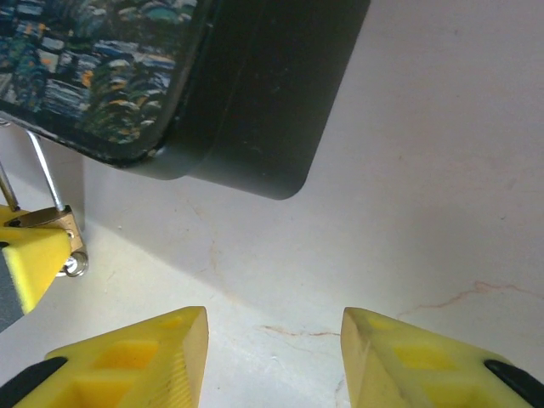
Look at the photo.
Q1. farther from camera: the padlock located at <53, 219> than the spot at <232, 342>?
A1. Yes.

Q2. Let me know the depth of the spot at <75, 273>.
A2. The depth is 18.8 cm.

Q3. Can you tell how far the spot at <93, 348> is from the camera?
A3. It's roughly 6.8 cm from the lens.

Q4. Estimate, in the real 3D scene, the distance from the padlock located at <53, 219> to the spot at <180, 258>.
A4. Around 7.8 cm, point to point.

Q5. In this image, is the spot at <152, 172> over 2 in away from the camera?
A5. Yes.

